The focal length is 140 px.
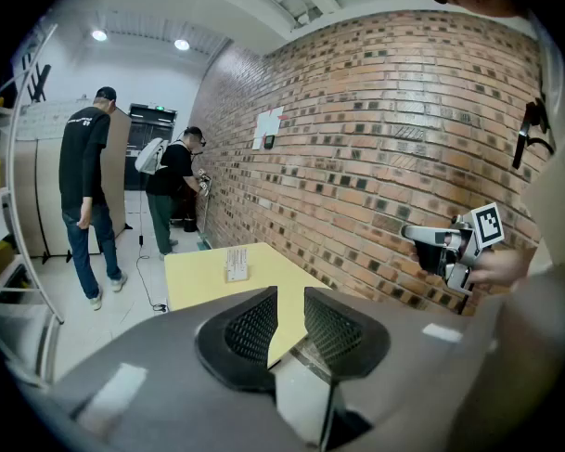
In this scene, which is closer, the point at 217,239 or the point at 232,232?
the point at 232,232

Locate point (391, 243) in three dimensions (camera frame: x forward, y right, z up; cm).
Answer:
(45.6, 41.8, -7.1)

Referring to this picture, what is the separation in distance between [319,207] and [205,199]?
1.870m

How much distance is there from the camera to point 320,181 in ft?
2.145

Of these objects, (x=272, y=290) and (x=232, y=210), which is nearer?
(x=272, y=290)

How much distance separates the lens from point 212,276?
1.798 feet

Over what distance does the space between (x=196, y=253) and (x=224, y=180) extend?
101.8cm

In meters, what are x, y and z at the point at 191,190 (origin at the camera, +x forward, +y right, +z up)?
(2.399, -1.753, 0.666)

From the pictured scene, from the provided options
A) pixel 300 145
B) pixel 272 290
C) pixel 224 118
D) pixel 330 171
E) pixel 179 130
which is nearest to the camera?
pixel 272 290

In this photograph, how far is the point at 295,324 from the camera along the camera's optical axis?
16.62 inches

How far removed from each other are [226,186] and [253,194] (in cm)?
52.9

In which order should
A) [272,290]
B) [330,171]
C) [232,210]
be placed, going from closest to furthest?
[272,290] → [330,171] → [232,210]

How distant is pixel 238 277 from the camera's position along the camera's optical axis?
0.560 meters

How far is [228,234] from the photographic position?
141.6 cm

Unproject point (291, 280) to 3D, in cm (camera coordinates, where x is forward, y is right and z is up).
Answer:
(64.7, 4.3, -26.3)

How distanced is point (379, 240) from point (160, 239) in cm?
202.3

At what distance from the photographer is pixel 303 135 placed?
69.4 cm

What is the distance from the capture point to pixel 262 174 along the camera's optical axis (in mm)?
970

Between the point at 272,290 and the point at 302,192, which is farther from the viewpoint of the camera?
the point at 302,192

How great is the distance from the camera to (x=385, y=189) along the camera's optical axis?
1.496 ft

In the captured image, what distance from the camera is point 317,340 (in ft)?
0.304

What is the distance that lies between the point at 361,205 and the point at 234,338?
0.603 meters

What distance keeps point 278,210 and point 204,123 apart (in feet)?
9.053
